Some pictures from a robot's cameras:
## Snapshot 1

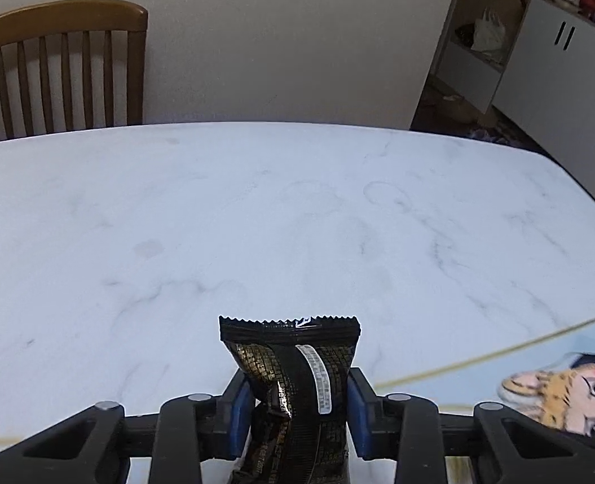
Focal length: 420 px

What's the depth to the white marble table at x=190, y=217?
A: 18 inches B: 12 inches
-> B
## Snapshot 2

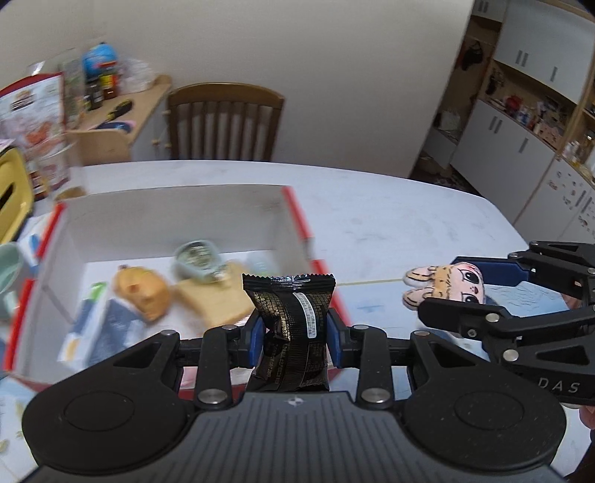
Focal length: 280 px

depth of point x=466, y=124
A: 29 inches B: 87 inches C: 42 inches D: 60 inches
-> B
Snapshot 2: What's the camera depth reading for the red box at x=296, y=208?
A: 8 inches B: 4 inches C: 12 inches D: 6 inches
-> C
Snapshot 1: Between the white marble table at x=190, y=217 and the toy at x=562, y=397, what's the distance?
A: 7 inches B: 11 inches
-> B
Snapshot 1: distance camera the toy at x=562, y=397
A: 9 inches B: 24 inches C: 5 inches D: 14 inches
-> C
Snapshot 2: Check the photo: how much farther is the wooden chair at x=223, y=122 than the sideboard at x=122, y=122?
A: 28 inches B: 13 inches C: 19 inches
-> C
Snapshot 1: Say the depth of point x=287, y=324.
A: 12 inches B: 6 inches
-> B
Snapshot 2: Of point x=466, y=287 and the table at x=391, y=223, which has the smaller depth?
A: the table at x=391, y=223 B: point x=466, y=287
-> B
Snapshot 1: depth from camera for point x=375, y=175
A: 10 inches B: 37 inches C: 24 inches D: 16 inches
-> D
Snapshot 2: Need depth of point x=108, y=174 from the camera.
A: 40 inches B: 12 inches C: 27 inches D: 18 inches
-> D
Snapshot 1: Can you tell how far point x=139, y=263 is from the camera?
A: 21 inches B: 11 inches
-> B
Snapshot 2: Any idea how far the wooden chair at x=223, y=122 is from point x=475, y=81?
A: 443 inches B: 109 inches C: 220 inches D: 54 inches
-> B
